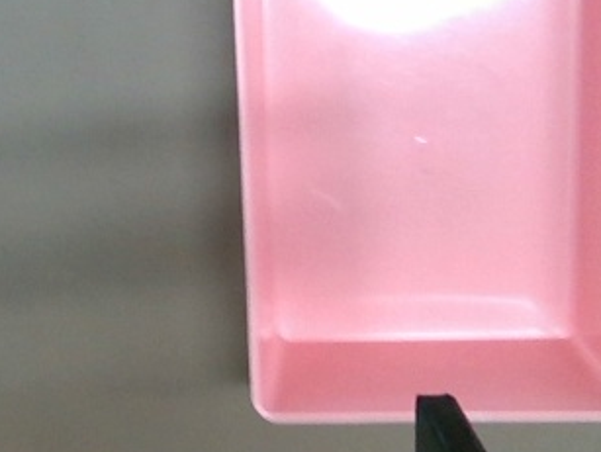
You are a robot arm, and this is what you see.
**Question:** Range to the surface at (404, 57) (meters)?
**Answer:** roughly 0.54m

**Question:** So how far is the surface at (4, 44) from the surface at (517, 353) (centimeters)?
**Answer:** roughly 44cm

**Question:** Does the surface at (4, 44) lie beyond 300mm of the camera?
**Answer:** yes

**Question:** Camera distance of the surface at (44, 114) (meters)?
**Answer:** roughly 0.55m

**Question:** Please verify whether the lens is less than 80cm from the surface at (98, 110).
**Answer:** yes

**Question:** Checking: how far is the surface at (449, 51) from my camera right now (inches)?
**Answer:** roughly 21in

